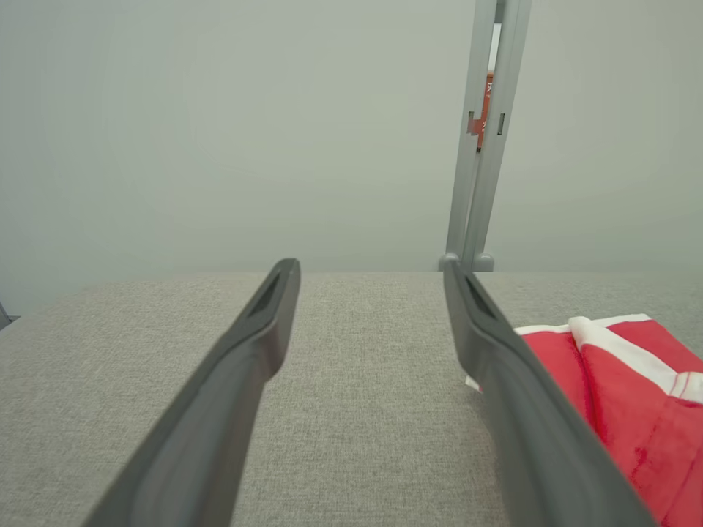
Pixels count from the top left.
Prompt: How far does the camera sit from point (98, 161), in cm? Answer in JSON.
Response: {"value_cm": 61.8}

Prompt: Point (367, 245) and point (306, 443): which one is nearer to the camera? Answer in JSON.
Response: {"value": "point (306, 443)"}

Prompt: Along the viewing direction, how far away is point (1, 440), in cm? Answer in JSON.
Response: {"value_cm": 21.8}

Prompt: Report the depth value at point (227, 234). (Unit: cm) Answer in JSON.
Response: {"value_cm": 68.2}

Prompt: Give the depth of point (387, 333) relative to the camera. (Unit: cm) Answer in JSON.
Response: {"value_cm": 29.1}

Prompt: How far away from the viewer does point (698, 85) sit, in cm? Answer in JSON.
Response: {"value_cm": 52.5}

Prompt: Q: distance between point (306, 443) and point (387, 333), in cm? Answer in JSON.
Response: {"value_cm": 10.9}

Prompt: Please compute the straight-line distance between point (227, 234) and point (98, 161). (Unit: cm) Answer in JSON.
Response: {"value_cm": 24.8}

